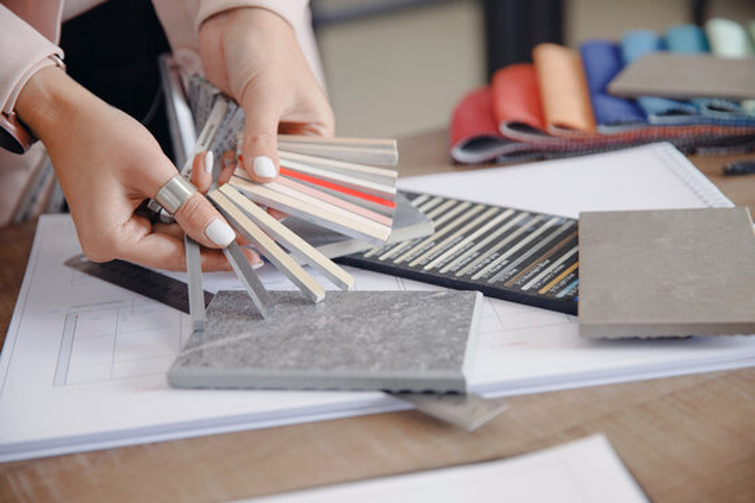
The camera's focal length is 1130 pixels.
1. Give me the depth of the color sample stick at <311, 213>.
Approx. 58.1 centimeters
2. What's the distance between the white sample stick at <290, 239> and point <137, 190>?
Approx. 8.6 centimeters
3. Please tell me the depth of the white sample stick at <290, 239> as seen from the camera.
Approx. 57.3 centimeters
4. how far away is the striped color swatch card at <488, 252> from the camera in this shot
Approx. 59.7 centimeters
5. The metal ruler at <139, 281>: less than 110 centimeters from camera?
Yes
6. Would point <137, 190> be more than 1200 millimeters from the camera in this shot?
No
